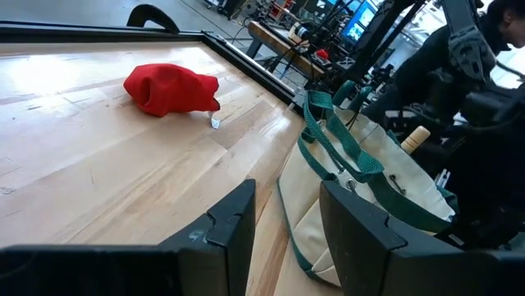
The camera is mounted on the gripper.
The left-right offset of the red glove at (166,89) with respect to the end effector is 14 cm to the left.
The forward distance from the fingertips along the gripper's pointing direction to the red glove at (166,89) is 26 cm.
